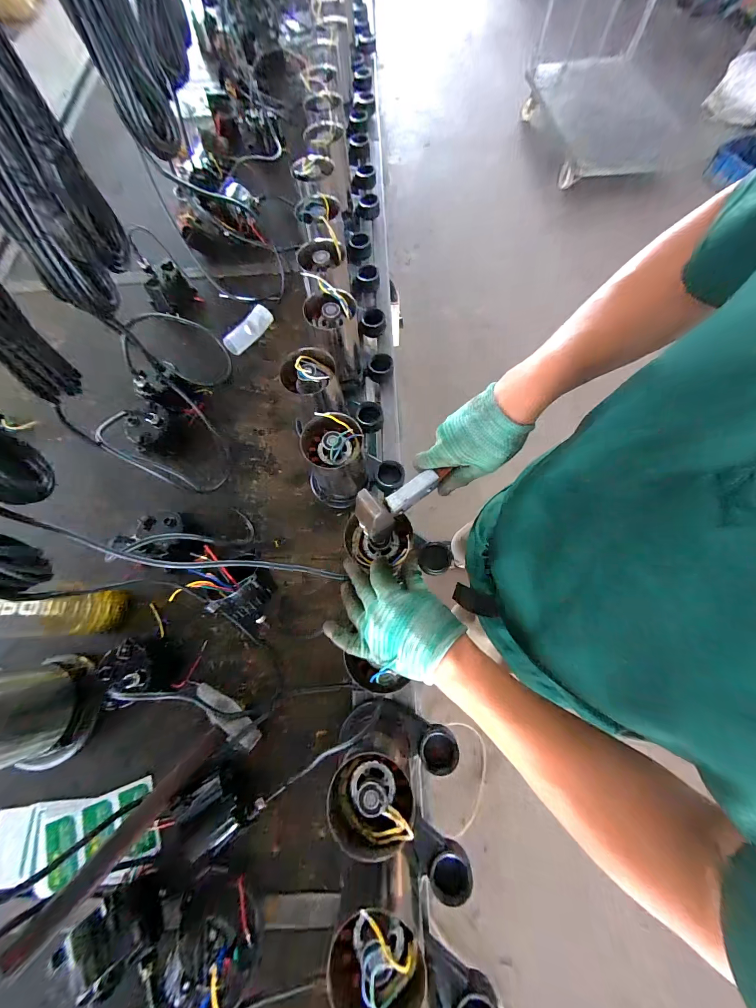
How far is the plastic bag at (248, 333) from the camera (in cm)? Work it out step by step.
Opposite edges: (269, 310), (228, 352)
Real span ≈ 13.1 cm
Span in pixels = √((269 - 228)² + (352 - 310)²) = 59 px
Focal length ≈ 340 px
Depth = focal length · real span / span in pixels = 340 · 13.1 / 59 = 75.5 cm
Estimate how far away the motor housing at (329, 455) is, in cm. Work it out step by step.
Opposite edges: (329, 412), (338, 509)
Real span ≈ 16.3 cm
Span in pixels = √((338 - 329)² + (509 - 412)²) = 97 px
Depth = focal length · real span / span in pixels = 340 · 16.3 / 97 = 57.1 cm
